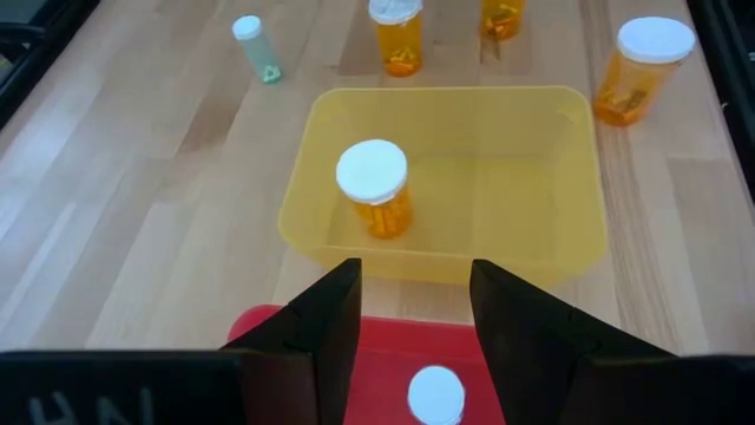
Check whether the big orange bottle located at (656, 39) lies right of the TCP. Yep
What's the horizontal offset of the yellow bin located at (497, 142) from the tool tip in this view in cm? Roughly is fine. Spell it out. Right: eight centimetres
how far ahead of the gripper tips is the big orange bottle located at (656, 39) along its axis
Use cm. Roughly is fine. Spell it out. Eighteen centimetres
Is the yellow bin higher or lower than the gripper's aim point in the wrist camera, and by what distance in cm? Roughly is fine. Spell it out. Up: one centimetre
Measured only along the gripper's pointing direction, how far away from the fingertips is the yellow bin in cm? Roughly is fine. Spell it out. Twenty centimetres
